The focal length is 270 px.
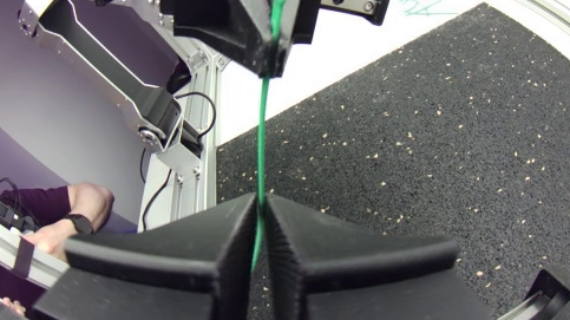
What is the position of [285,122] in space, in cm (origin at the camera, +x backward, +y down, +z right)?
(-43.2, -6.1, 0.0)

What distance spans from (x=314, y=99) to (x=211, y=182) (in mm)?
214

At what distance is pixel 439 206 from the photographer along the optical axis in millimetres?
243

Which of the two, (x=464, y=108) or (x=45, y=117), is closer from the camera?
(x=464, y=108)

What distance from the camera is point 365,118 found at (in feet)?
1.157

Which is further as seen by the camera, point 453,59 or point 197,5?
point 453,59

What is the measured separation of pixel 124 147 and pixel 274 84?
1.406 meters

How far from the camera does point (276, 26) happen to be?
58 mm

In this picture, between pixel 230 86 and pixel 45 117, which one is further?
pixel 45 117

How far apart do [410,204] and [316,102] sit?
22.8 cm

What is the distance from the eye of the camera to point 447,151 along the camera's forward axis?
26.6cm

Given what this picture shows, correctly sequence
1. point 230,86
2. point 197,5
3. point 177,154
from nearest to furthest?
1. point 197,5
2. point 177,154
3. point 230,86

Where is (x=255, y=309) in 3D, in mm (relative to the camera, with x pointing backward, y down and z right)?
(-278, 177, -31)

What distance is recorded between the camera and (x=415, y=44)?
1.226 feet

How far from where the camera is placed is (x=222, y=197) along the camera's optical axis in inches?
16.05

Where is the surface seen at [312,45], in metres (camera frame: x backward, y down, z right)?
(-0.537, -0.244, 0.061)

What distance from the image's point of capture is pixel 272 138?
1.391 feet

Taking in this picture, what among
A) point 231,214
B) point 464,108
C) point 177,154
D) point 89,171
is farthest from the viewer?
point 89,171

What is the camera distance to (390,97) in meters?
0.350

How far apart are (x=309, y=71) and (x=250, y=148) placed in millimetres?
187

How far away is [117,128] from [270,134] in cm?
148.0

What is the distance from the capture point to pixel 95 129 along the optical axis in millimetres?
1289

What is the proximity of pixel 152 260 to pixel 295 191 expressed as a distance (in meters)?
0.312
